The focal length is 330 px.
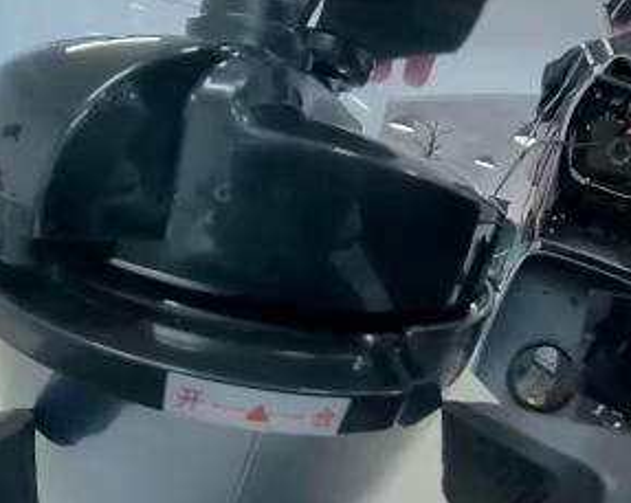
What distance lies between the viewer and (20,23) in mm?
2132

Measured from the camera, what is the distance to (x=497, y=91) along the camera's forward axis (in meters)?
3.247

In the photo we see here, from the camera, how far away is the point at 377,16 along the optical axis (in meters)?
0.154

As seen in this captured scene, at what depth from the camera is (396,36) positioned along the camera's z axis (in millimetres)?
161

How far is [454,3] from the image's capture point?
5.68 inches
